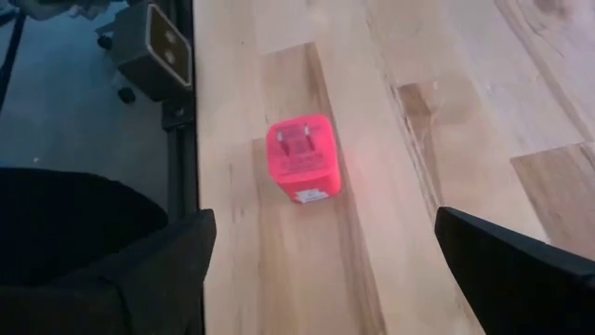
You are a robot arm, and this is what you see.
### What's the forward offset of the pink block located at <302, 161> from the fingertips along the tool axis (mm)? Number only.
41

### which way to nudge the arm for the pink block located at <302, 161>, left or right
left

